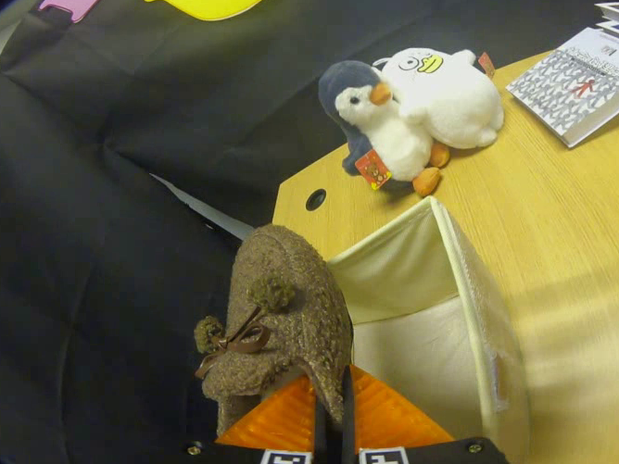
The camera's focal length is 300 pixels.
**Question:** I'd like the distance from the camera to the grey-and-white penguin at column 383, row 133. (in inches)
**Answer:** 14.9

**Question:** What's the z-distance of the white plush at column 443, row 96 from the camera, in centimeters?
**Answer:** 33.2

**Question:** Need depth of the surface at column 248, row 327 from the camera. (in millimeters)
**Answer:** 136

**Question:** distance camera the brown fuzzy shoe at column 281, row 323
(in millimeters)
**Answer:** 133

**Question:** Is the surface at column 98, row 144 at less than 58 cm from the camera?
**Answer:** Nope.

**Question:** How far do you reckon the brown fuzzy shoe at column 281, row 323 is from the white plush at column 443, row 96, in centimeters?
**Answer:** 37.0

